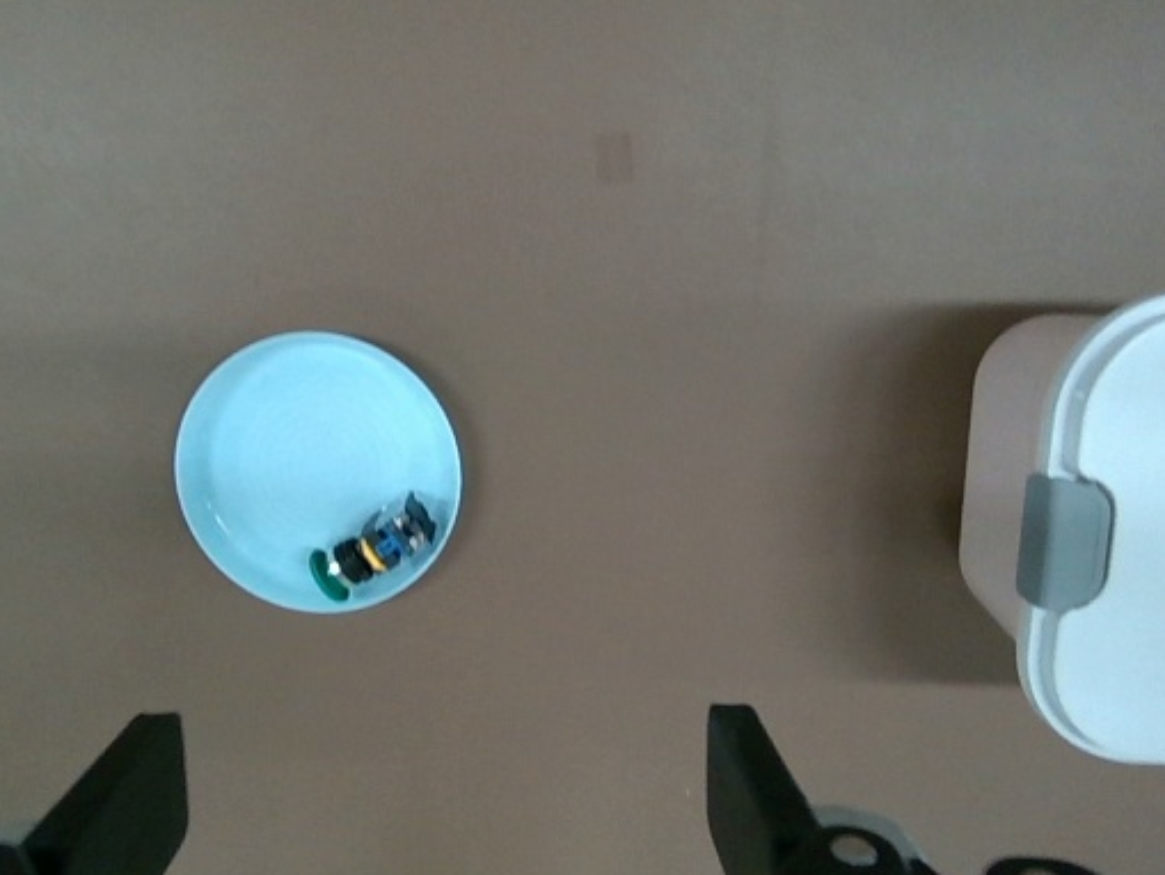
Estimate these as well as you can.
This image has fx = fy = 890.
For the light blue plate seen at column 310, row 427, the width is 0.185 m.
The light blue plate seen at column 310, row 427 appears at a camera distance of 0.580 m.
